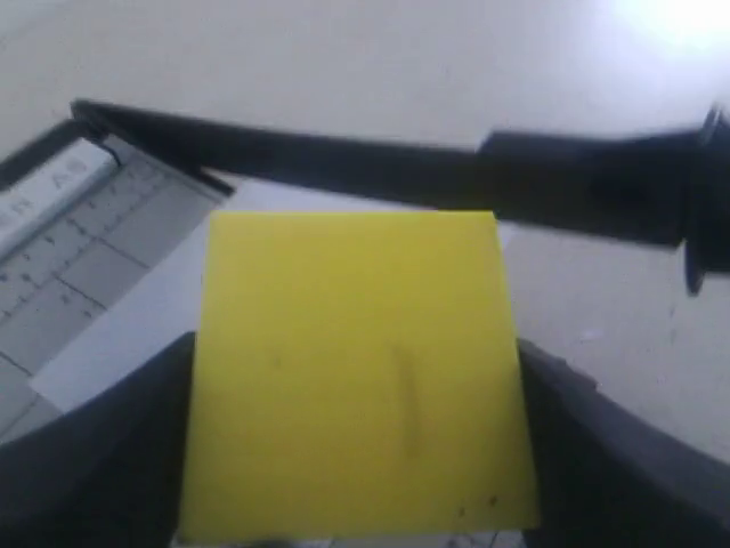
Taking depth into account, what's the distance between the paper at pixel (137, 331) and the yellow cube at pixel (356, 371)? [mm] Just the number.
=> 115
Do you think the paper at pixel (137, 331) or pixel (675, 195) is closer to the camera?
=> pixel (675, 195)
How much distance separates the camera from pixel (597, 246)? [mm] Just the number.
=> 274
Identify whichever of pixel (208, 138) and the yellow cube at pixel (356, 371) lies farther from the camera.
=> pixel (208, 138)
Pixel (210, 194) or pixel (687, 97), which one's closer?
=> pixel (210, 194)
